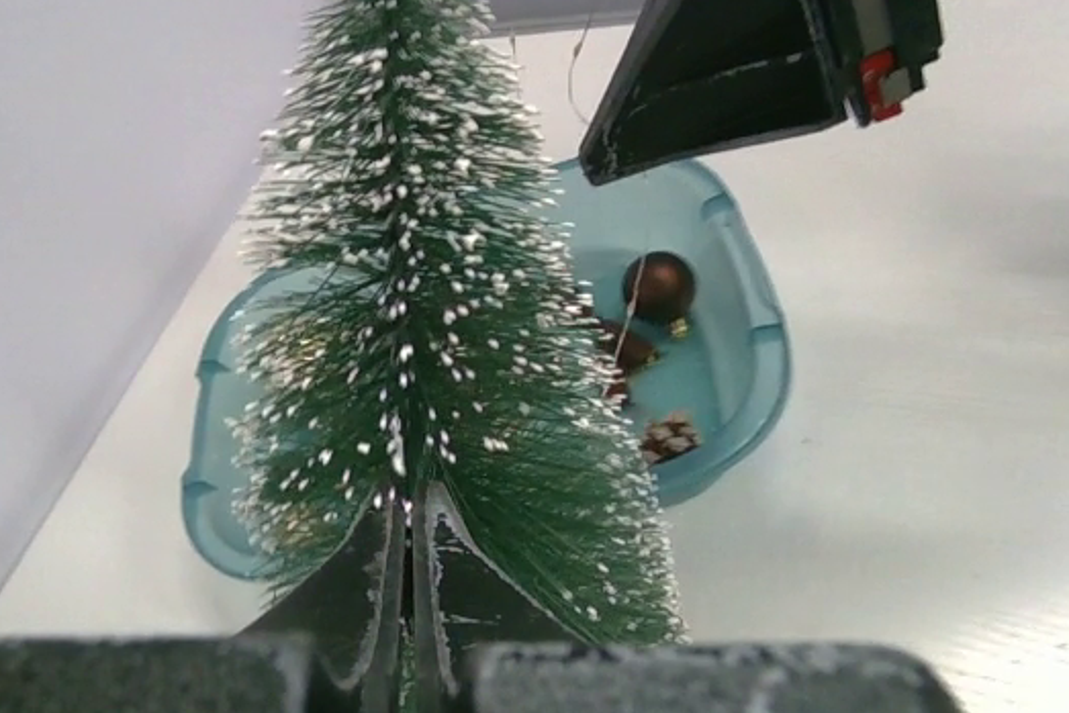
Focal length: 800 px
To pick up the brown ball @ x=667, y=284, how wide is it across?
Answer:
It measures about 4.7 centimeters.
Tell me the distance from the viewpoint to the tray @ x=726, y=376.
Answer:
The camera is 48.6 centimeters from the tray @ x=726, y=376.
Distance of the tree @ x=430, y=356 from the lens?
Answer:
It's roughly 14.1 centimeters from the lens.
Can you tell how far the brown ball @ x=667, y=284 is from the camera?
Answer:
It's roughly 50.4 centimeters from the lens.
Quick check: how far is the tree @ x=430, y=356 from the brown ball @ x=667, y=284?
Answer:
Somewhere around 40.0 centimeters.
